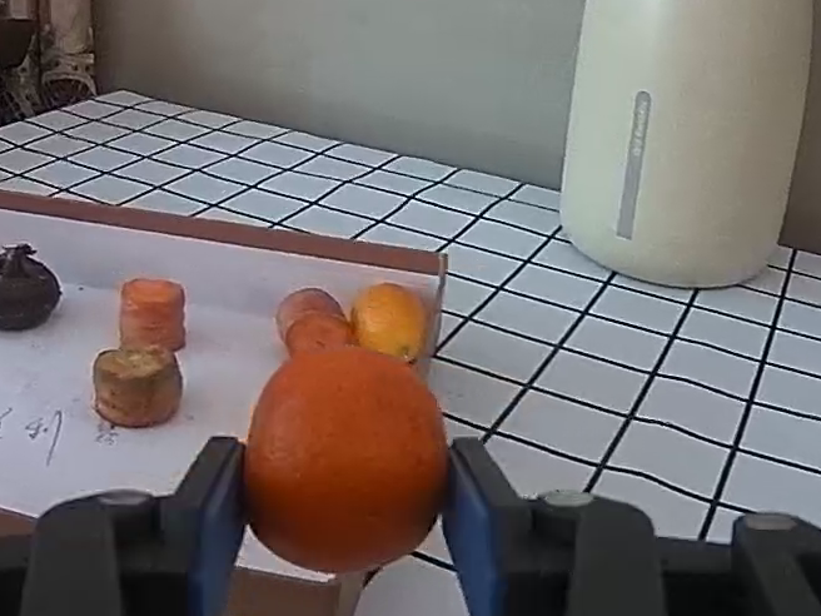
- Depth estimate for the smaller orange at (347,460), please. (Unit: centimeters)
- Its depth is about 13 centimeters.
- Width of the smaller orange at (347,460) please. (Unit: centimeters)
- 3 centimeters wide.
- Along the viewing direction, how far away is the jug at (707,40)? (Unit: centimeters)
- The depth is 44 centimeters.
